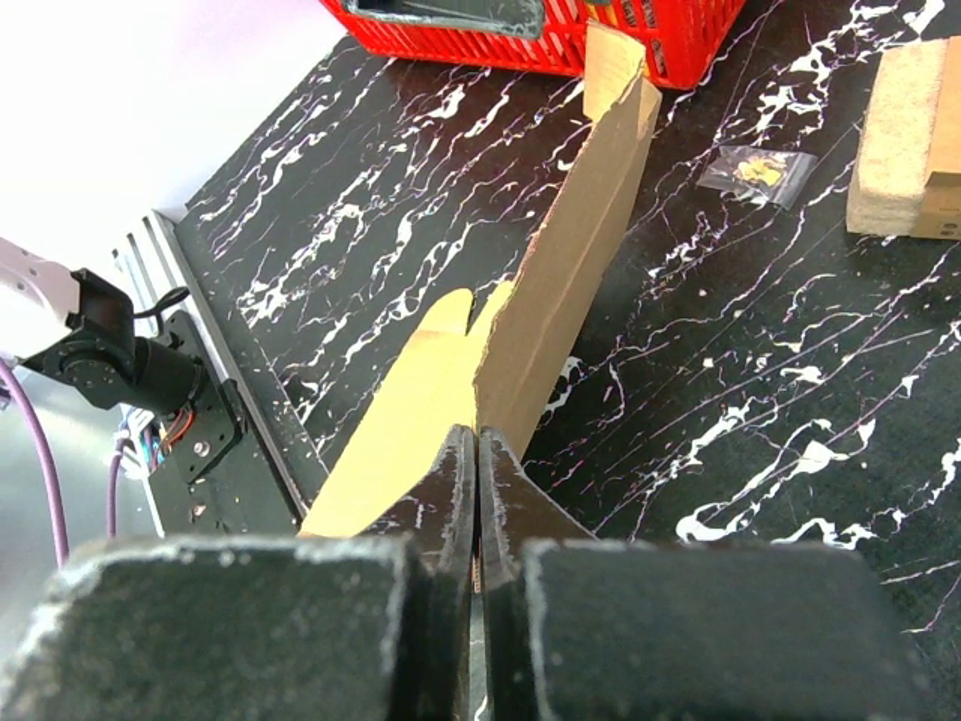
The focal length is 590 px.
Q1. Grasp planning: width of the small plastic bag, in centimeters?
A1. The real width of the small plastic bag is roughly 3.7 cm.

Q2. What depth does the camera see the small plastic bag at, in centimeters?
A2. The small plastic bag is at a depth of 38.2 cm.

Q3. what length is the small plastic bag
Measure in centimeters.
A3. The physical length of the small plastic bag comes to roughly 6.1 cm.

Q4. Please tell me the depth of the cardboard @ <445, 383> as seen from the camera. Measure in centimeters.
A4. The camera depth at the cardboard @ <445, 383> is 43.1 cm.

